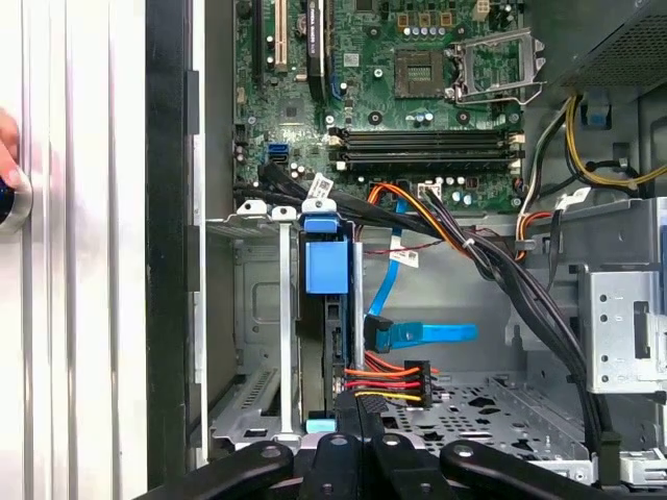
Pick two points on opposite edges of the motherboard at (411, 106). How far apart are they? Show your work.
Physical span ≈ 24.1 cm
Opposite edges: (236, 106), (520, 106)
Apparent span = 520 − 236 = 284 px
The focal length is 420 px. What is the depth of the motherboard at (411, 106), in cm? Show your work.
Distance from the camera = focal length × physical span / apparent span = 420 × 24.1 / 284 = 35.6 cm
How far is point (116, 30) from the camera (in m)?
0.374
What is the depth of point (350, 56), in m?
0.353
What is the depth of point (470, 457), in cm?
10.9
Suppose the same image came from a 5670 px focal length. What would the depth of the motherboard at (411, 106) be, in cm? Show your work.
Distance from the camera = focal length × physical span / apparent span = 5670 × 24.1 / 284 = 481.2 cm
